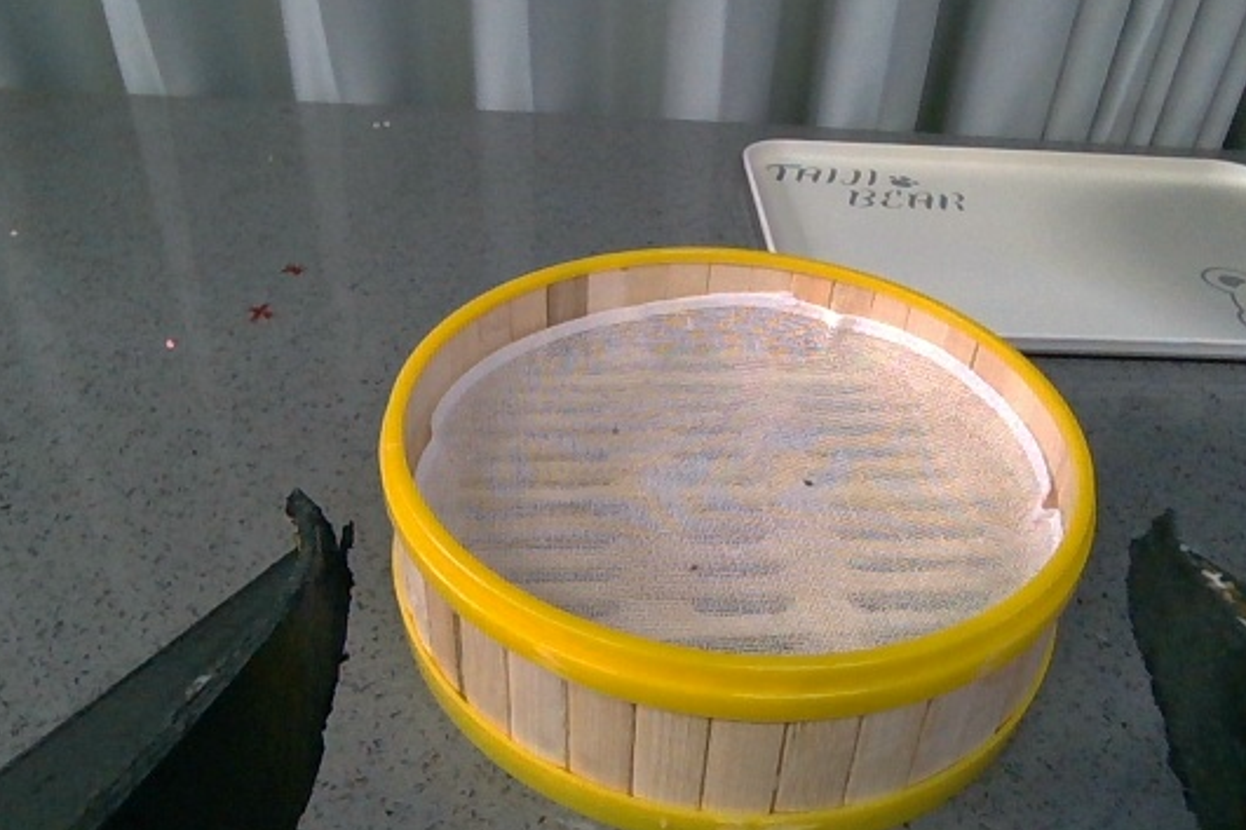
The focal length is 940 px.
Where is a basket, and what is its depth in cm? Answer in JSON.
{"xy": [728, 737], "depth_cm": 21.4}
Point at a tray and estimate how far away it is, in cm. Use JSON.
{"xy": [1078, 252], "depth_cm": 57.0}
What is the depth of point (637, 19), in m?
0.723
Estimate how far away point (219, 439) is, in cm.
37.3
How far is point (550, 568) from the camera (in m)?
0.286
